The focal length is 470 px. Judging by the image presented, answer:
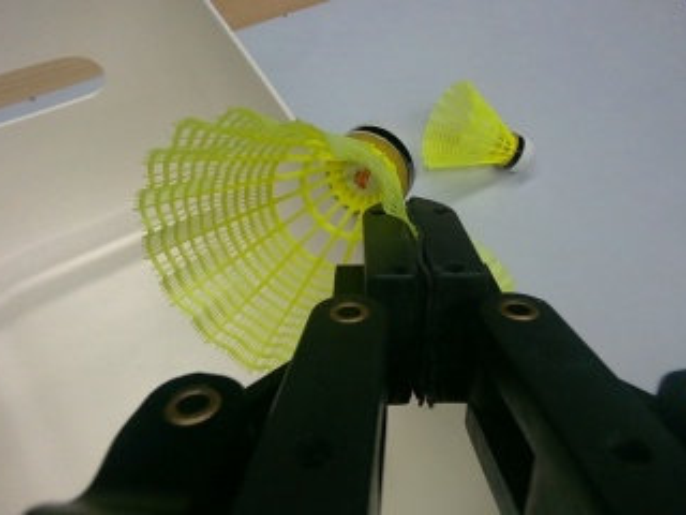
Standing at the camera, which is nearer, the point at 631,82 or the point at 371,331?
the point at 371,331

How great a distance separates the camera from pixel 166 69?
0.789ft

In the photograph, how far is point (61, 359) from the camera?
26.6 cm

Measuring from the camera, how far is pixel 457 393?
0.283 feet

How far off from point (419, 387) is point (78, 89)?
30.7 cm

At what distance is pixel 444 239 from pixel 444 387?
1.24 inches

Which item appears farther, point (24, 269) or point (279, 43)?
point (279, 43)

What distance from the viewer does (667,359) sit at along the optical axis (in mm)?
310

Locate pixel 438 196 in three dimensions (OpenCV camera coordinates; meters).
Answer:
(0.072, -0.045, 0.343)

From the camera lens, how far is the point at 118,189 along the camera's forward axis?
29.5cm

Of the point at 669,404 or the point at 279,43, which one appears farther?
the point at 279,43

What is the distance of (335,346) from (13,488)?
253 mm

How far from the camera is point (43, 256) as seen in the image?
11.24 inches

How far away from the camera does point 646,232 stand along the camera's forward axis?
351 millimetres

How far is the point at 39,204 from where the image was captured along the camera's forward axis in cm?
27.2

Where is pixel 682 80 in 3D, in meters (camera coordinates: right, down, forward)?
(0.331, -0.172, 0.428)

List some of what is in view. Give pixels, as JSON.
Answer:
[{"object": "shuttlecock", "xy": [243, 228]}]

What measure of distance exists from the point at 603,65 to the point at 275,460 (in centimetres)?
49.5
